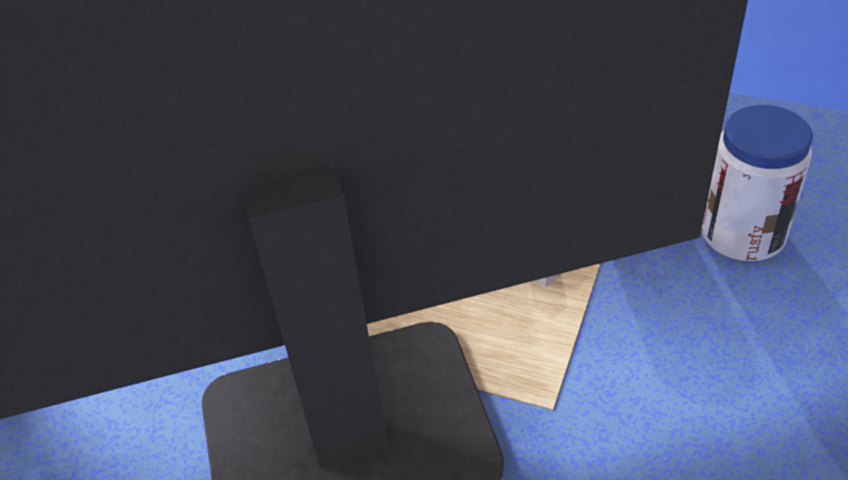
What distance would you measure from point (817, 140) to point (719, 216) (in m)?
0.208

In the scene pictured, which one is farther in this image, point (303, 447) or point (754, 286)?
point (754, 286)

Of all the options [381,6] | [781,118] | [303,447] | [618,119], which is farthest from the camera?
[781,118]

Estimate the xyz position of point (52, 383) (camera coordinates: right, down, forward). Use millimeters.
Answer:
(-243, 94, 614)

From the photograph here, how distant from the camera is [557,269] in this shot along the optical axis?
0.675 m

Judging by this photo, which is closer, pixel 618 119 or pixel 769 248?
pixel 618 119

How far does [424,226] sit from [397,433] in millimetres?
208

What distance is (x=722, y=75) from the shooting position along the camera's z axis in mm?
588

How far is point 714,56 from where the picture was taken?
0.575 metres

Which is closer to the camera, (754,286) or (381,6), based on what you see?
(381,6)

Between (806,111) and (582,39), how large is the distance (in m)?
0.553

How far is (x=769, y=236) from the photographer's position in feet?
2.703

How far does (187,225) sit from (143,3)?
0.481ft

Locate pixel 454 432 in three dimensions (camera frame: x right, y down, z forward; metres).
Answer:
(0.024, 0.151, 0.735)

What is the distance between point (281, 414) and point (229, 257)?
22.0cm

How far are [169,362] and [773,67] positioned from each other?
6.868 ft

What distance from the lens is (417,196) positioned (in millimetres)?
588

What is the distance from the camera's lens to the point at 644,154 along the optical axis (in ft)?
2.026

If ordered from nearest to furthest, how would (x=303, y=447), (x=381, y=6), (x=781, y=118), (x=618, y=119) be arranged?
(x=381, y=6), (x=618, y=119), (x=303, y=447), (x=781, y=118)

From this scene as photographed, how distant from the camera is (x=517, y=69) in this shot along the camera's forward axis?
540 millimetres

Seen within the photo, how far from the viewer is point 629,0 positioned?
1.733 feet

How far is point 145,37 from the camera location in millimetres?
464

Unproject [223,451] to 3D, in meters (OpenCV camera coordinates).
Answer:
(-0.157, 0.166, 0.738)
